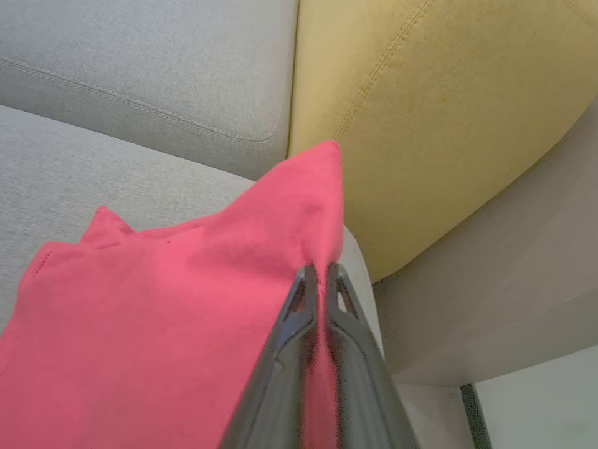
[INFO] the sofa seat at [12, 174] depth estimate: 25.9 centimetres
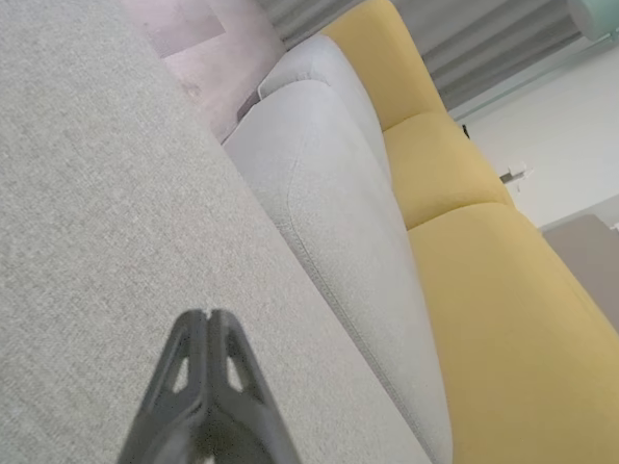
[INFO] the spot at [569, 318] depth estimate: 111.8 centimetres
